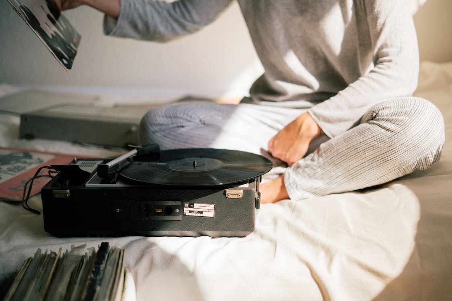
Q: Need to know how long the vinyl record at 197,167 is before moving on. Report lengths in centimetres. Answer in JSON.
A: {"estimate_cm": 30.4}
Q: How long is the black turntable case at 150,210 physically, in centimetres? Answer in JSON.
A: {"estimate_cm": 40.4}
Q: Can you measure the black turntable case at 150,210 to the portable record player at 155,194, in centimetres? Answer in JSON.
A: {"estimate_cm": 3.6}
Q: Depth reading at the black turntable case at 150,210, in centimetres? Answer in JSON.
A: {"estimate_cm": 108.3}
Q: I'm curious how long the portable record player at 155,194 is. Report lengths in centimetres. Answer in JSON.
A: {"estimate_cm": 41.3}
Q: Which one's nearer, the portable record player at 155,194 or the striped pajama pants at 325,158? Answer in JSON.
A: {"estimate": "portable record player"}
